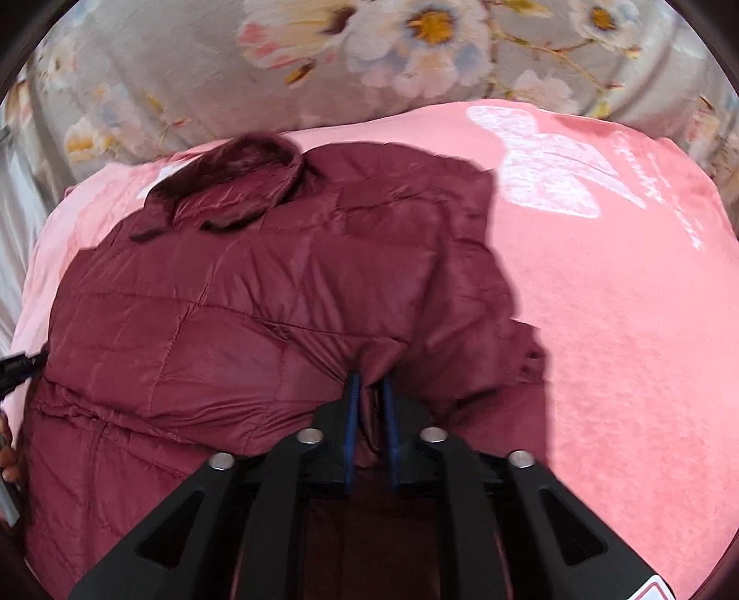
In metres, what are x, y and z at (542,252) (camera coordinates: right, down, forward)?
(0.120, -0.040, 0.172)

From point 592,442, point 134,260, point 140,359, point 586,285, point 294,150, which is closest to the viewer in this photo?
point 592,442

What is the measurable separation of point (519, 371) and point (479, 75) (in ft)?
1.541

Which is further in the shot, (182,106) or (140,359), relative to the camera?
(182,106)

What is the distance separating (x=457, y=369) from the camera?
3.93 inches

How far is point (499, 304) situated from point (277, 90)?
44.0cm

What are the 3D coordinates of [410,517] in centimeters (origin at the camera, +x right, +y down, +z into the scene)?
(1.4, 7.6, 8.3)

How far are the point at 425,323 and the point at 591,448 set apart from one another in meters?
0.105

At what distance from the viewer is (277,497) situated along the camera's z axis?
52 mm

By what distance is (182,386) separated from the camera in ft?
0.366

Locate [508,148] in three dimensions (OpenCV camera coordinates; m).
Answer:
(0.163, -0.191, 0.272)

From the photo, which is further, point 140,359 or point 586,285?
point 586,285

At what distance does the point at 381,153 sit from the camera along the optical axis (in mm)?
223

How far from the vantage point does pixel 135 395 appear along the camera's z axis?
0.109m

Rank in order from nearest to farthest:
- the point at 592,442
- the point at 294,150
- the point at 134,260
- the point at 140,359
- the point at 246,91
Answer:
the point at 592,442
the point at 140,359
the point at 134,260
the point at 294,150
the point at 246,91

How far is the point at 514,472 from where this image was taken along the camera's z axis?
5.8cm

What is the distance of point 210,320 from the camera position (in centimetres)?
13.1

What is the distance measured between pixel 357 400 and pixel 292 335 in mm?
45

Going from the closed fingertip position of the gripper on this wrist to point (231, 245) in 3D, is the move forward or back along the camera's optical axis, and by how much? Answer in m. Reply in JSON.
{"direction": "forward", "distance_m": 0.029}

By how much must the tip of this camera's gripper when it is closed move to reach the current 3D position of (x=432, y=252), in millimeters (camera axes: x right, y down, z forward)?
(27, -63, 0)

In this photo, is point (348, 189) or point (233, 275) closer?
point (233, 275)

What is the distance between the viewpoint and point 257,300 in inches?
5.27

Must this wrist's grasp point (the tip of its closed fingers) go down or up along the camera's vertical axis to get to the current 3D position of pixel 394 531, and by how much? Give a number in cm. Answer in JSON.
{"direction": "down", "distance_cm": 4.5}

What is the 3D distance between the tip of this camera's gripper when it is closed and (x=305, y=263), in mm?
69

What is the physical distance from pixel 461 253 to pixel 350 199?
86 millimetres

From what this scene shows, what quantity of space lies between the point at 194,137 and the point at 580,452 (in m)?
0.673

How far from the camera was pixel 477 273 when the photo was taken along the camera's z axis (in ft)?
0.404
